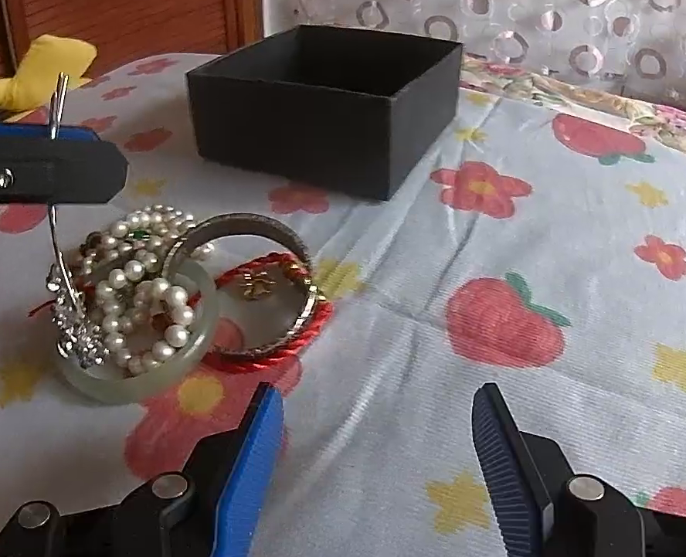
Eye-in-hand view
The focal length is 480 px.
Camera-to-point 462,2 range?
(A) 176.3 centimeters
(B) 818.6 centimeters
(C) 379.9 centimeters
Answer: (A) 176.3 centimeters
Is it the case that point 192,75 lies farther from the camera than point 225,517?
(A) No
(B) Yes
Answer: (B) Yes
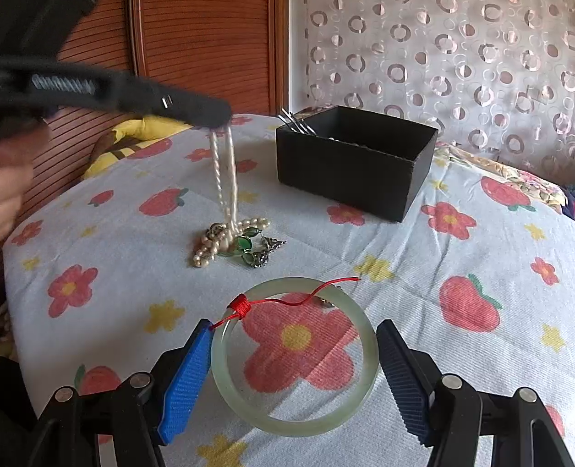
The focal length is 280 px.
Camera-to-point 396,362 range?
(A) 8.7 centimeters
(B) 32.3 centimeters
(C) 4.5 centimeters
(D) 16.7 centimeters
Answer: (A) 8.7 centimeters
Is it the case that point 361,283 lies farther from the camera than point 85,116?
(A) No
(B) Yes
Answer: (A) No
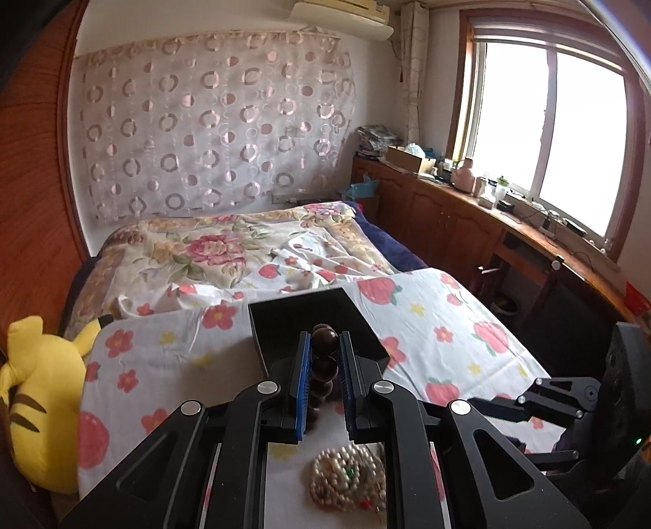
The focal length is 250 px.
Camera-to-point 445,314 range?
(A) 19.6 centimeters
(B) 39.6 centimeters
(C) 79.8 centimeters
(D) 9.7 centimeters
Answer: (B) 39.6 centimeters
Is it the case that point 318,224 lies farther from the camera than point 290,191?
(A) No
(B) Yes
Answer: (A) No
